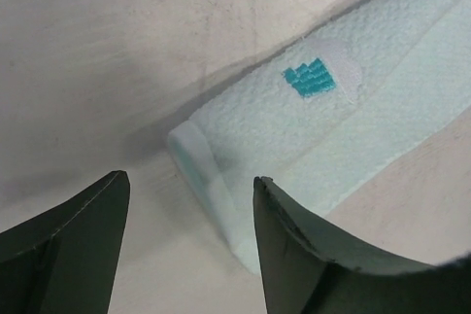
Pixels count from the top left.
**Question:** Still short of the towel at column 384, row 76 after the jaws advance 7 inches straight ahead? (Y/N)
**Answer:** N

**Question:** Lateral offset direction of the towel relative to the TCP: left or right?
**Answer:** right

